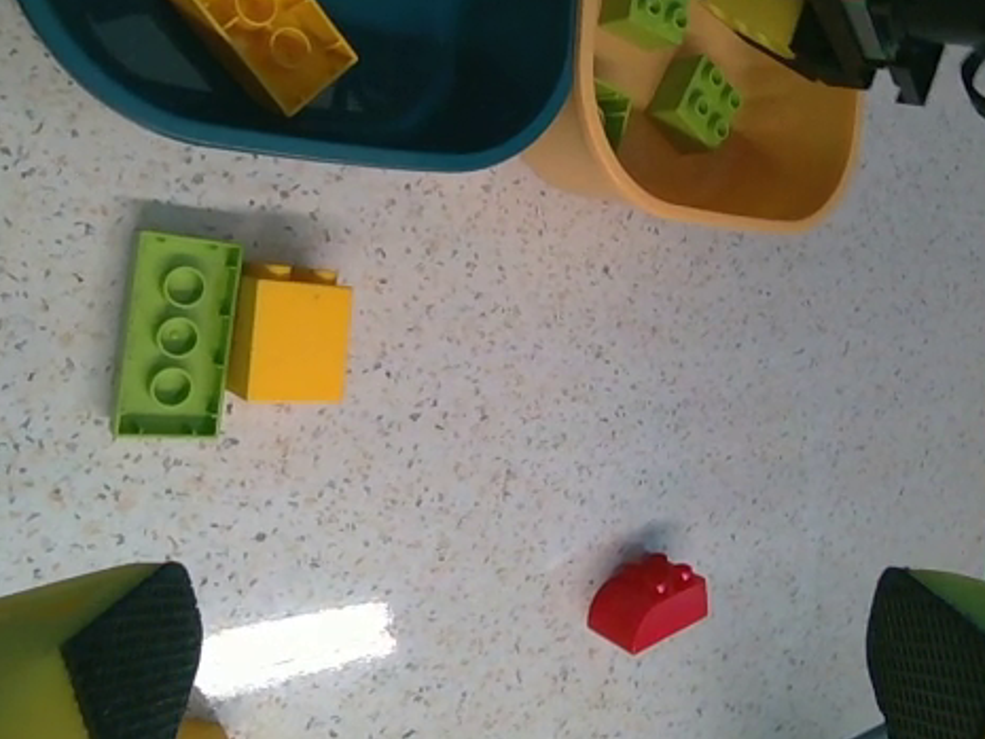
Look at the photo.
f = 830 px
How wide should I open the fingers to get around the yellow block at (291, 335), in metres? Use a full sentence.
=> The span of the yellow block at (291, 335) from edge to edge is 0.036 metres.
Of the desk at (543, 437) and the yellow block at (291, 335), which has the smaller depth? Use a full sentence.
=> Between the desk at (543, 437) and the yellow block at (291, 335), the lens is nearest to the yellow block.
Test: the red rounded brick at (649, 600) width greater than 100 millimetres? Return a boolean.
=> false
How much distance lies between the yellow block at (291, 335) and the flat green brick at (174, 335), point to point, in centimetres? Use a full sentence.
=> Between the yellow block at (291, 335) and the flat green brick at (174, 335), the distance is 3.7 centimetres.
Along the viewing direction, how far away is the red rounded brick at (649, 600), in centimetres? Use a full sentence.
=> The distance from the camera to the red rounded brick at (649, 600) is 36.5 centimetres.
